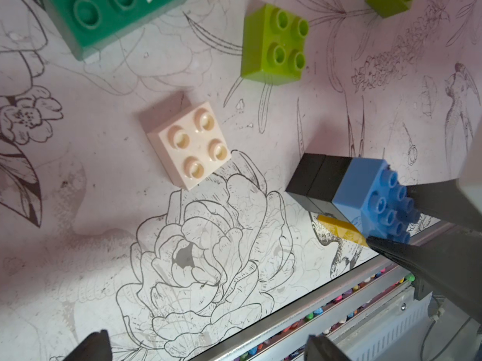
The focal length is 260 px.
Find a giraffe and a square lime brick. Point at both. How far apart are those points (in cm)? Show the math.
Giraffe: pixel (360, 184), depth ≈ 15.3 cm
Square lime brick: pixel (276, 44), depth ≈ 14.1 cm
Gap in the image plane ≈ 8.9 cm
Depth gap = 15.3 - 14.1 = 1.2 cm
Straight-line distance = sqrt(gap in the image plane^2 + depth gap^2) = sqrt(8.9^2 + 1.2^2) = 9.0 cm
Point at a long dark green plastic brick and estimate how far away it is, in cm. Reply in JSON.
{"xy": [108, 14], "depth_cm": 10.0}
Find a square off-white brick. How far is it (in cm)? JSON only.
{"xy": [188, 144], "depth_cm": 12.5}
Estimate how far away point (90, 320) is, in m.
0.14
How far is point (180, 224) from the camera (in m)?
0.16
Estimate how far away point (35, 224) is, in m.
0.12
